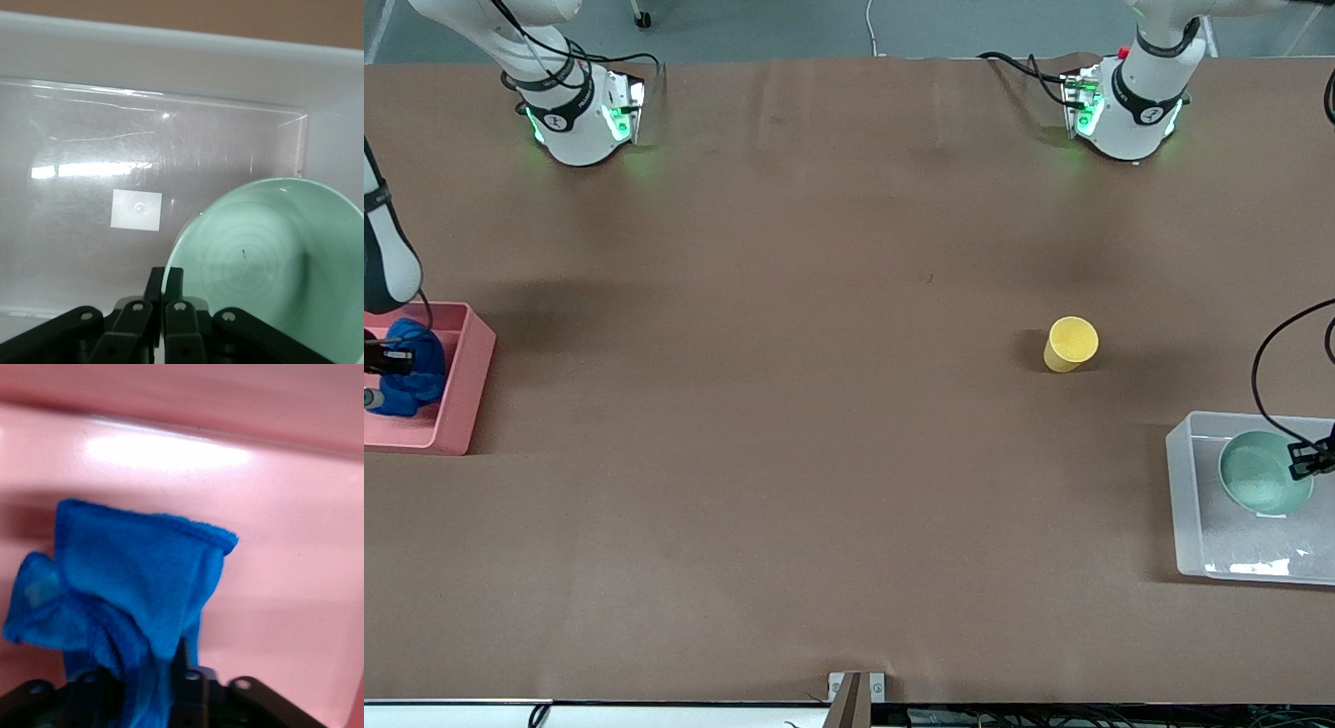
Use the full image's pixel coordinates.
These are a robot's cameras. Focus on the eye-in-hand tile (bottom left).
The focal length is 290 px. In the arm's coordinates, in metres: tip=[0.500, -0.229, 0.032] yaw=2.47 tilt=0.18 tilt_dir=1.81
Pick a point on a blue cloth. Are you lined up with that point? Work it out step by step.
Blue cloth: pixel (129, 592)
Going straight down, the gripper lands at: (148, 653)
Gap right in the picture ≈ -0.008 m
Gap up in the picture ≈ 0.046 m
Picture right, in the arm's axes = (cos(yaw), sin(yaw)) = (cos(2.47), sin(2.47)) = (-0.783, 0.622)
Picture up, in the arm's axes = (-sin(yaw), cos(yaw)) = (-0.622, -0.783)
Move = gap right × picture right + gap up × picture up = -0.008 × (-0.783, 0.622) + 0.046 × (-0.622, -0.783) = (-0.022, -0.041) m
Target = tip + move = (0.500, -0.229) + (-0.022, -0.041) = (0.478, -0.270) m
Distance to move = √((-0.022)² + (-0.041)²) = 0.047 m
Lined up (within 0.02 m)? 0.047 ≥ 0.02, so no
